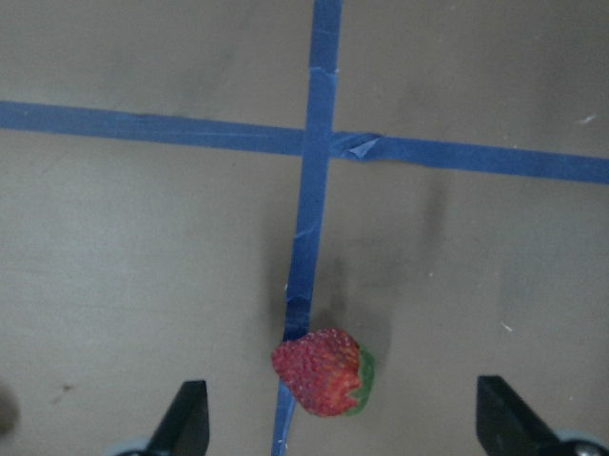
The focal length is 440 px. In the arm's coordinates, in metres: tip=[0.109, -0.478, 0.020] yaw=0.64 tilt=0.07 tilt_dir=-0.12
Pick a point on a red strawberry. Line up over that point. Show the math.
Red strawberry: pixel (324, 368)
Spot straight below the gripper: (339, 388)
Offset right in the image: about -0.005 m
Offset up in the image: about 0.007 m
Image right, in the arm's axes = (cos(yaw), sin(yaw)) = (cos(0.64), sin(0.64)) = (0.802, 0.597)
Image up, in the arm's axes = (-sin(yaw), cos(yaw)) = (-0.597, 0.802)
Move = offset right * image right + offset up * image up = -0.005 * (0.802, 0.597) + 0.007 * (-0.597, 0.802) = (-0.008, 0.003) m
Target = tip + move = (0.109, -0.478) + (-0.008, 0.003) = (0.101, -0.475) m
Distance to move = sqrt((-0.008)^2 + 0.003^2) = 0.009 m
Already lined up (within 0.02 m)? 0.009 < 0.02, so yes
